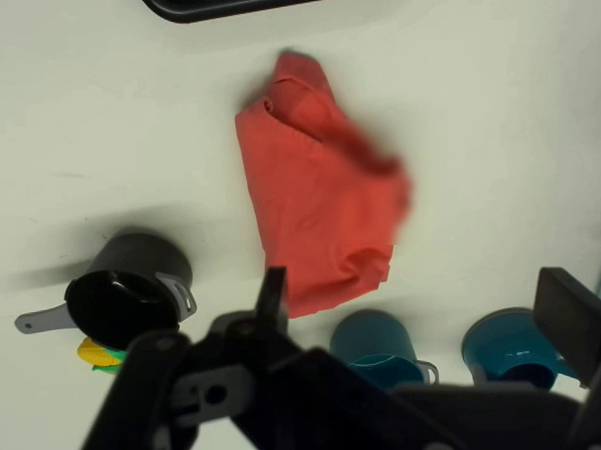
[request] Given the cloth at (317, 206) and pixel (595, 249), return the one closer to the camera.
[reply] the cloth at (317, 206)
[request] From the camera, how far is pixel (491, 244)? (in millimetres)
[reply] roughly 547 mm
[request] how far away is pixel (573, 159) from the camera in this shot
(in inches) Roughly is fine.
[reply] roughly 19 in
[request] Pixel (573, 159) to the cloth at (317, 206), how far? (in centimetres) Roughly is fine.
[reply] roughly 29 cm
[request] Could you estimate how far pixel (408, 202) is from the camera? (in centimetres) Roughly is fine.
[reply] roughly 52 cm
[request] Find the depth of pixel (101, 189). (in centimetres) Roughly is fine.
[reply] roughly 50 cm
